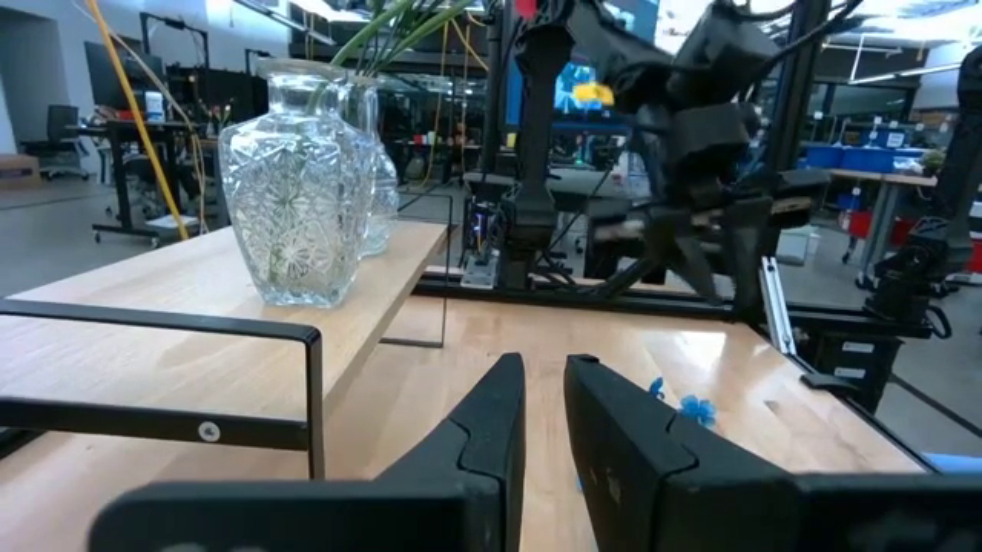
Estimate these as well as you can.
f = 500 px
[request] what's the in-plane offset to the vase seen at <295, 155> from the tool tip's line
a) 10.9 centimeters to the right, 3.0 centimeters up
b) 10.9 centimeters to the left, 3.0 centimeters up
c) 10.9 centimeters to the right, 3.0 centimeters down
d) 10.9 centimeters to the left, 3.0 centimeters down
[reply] b
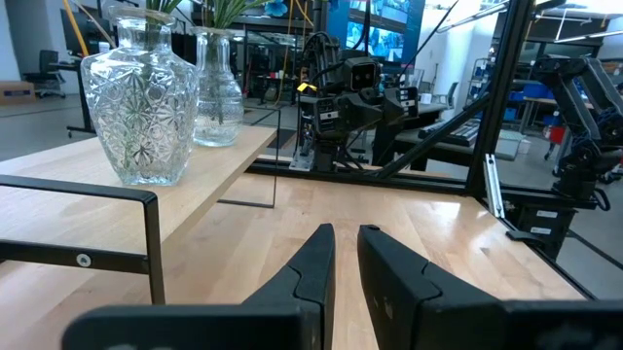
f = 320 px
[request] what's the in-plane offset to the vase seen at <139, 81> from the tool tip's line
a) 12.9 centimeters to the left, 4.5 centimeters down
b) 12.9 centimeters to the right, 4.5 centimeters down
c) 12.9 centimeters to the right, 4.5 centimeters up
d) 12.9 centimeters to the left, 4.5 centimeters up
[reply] d
